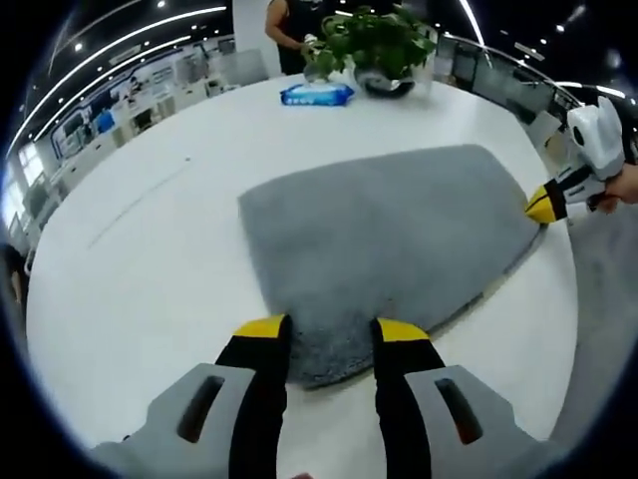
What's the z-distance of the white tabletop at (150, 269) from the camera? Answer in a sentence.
In this image, the depth of the white tabletop at (150, 269) is roughly 5.8 inches.
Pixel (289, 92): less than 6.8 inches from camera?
no
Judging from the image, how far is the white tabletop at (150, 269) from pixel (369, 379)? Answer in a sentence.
Measured in 3D, the distance from the white tabletop at (150, 269) to pixel (369, 379) is 8.1 inches.
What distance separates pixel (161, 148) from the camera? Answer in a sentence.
Pixel (161, 148) has a depth from the camera of 13.4 inches.
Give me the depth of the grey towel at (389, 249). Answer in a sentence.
From where the picture was taken, the grey towel at (389, 249) is about 5.7 inches away.
